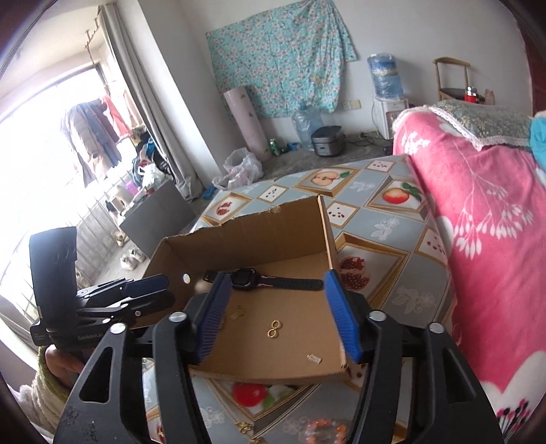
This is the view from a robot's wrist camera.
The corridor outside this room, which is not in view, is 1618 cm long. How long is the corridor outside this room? The corridor is 1618 cm long.
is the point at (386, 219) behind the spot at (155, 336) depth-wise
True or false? true
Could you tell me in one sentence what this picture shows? A black two-fingered gripper is held over an open box with a few small items inside, on a decorated floor in a room with a bed and a bright balcony.
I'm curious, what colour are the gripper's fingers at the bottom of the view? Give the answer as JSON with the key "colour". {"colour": "black"}
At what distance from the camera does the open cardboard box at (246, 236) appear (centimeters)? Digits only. 33.2
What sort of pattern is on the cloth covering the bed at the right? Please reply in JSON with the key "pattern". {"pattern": "floral"}
